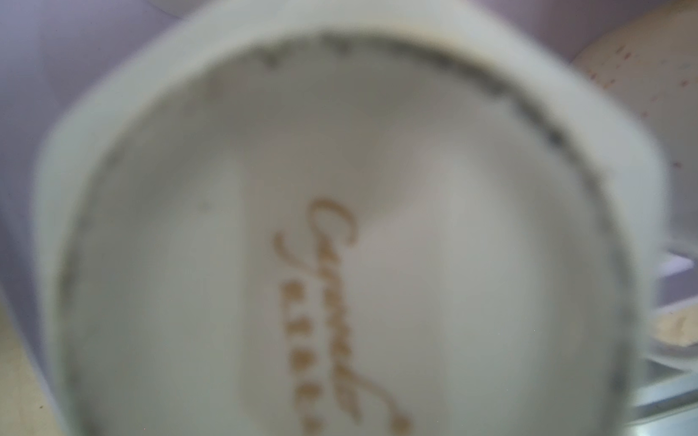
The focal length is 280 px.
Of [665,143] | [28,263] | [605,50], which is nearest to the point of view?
[665,143]

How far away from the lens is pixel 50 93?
12.3 centimetres

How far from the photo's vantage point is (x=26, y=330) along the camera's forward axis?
13.3 cm

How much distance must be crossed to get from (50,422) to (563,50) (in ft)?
1.017

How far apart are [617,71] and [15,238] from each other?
0.259m

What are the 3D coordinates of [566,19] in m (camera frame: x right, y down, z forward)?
(0.094, -0.080, 0.120)

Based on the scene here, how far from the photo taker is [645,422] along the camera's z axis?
15.8 centimetres

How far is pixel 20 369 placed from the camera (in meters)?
0.151

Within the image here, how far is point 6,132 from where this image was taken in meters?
0.126

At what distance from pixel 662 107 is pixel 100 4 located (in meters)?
0.208

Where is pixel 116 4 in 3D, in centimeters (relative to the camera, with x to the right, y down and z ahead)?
(-10.1, -8.7, 11.7)

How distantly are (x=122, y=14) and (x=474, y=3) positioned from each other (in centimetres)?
15.3

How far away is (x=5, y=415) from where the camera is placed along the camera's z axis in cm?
15.6

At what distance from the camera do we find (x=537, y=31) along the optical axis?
4.76 inches

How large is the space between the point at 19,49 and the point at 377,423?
19.9 centimetres

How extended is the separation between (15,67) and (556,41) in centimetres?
24.1

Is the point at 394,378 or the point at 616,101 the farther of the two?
the point at 616,101

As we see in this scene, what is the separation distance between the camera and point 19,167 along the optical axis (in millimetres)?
129

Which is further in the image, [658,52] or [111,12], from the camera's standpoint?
[111,12]

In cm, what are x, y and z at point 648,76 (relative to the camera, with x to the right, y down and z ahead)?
(8.9, -4.0, 8.5)

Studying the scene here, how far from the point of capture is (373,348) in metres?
0.053

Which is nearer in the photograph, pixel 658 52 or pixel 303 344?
pixel 303 344

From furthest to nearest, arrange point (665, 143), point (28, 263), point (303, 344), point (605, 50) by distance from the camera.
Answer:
point (28, 263) > point (605, 50) > point (665, 143) > point (303, 344)
